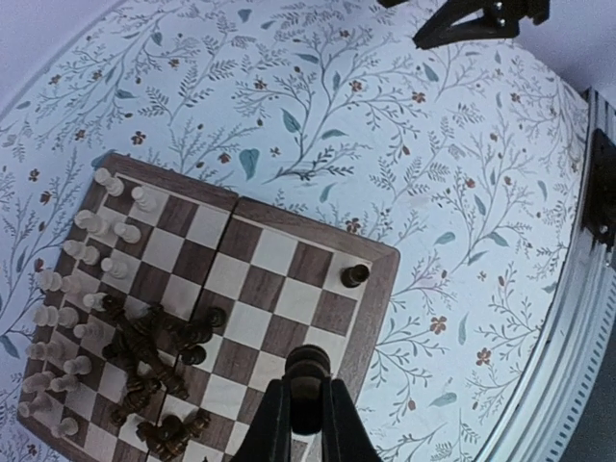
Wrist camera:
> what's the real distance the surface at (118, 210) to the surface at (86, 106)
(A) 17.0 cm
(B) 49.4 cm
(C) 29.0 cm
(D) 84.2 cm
A
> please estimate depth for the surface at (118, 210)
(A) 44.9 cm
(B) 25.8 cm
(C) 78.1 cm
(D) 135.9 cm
B
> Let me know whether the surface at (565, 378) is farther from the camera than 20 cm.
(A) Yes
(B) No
A
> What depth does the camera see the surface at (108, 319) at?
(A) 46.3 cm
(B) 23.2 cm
B
